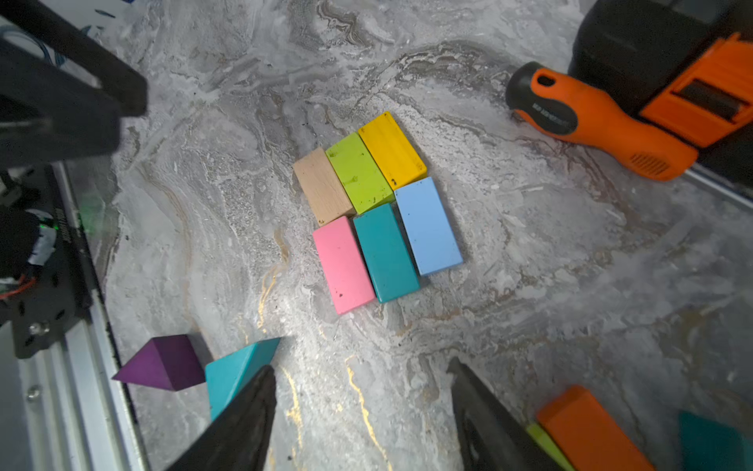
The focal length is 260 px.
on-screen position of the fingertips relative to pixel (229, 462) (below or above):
above
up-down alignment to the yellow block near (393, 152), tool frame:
5.6 cm up
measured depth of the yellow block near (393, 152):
15.8 cm
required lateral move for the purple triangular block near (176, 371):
left
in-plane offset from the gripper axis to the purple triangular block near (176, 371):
12.2 cm left / 6.4 cm down
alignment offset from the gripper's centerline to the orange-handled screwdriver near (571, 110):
10.0 cm right / 7.9 cm up
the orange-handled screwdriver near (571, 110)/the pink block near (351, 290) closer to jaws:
the pink block
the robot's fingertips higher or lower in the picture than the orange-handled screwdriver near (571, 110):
lower
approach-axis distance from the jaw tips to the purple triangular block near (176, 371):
5.0 cm
